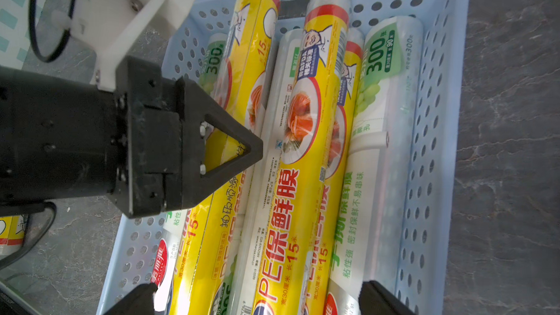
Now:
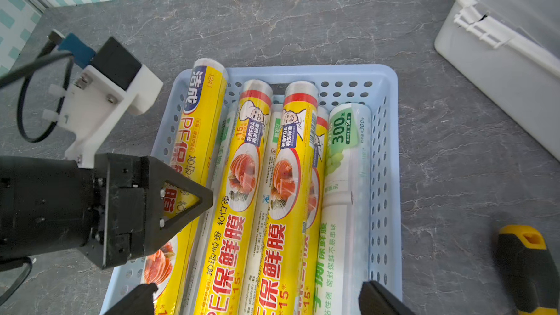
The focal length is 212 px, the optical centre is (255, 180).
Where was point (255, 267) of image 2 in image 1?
[264, 218]
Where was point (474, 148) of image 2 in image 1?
out of view
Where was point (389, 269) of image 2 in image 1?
[431, 226]
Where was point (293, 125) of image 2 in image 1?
[314, 48]
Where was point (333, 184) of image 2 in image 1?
[364, 125]
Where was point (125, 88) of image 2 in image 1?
moved
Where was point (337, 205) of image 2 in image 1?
[368, 149]
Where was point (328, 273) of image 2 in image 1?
[350, 229]
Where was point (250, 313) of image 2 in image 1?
[258, 265]
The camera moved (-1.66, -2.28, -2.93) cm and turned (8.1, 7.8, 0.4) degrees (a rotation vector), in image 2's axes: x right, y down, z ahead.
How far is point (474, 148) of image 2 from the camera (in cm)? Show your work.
Match in image 1: out of view, so can't triangulate
Estimated depth ≈ 25.2 cm
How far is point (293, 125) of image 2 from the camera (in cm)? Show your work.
Match in image 1: (314, 48)
Lens distortion: small, but non-square pixels can throw off triangulation
Estimated depth ≈ 22.4 cm
